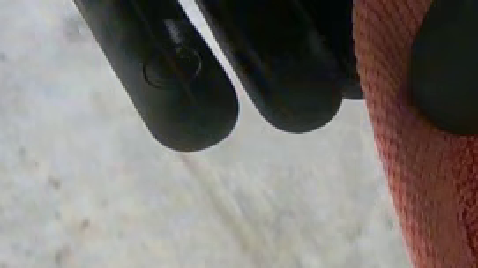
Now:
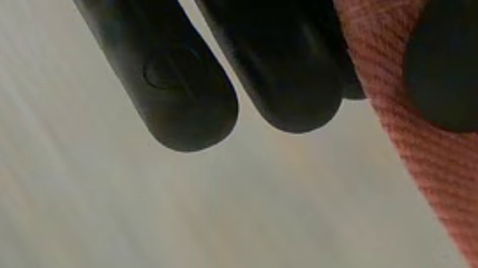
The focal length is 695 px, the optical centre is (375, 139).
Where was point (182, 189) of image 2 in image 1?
out of view
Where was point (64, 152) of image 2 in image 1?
out of view
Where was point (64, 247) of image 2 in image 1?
out of view
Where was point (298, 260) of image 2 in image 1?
out of view
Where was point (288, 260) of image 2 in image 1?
out of view
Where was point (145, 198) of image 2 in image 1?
out of view
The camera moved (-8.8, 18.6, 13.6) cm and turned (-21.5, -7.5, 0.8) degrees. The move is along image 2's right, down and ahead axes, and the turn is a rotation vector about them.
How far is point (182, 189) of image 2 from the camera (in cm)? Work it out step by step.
Match in image 1: out of view, so can't triangulate
Depth by eye ~ 54.9 cm
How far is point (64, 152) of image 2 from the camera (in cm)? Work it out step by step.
Match in image 1: out of view, so can't triangulate
Depth by eye ~ 55.6 cm
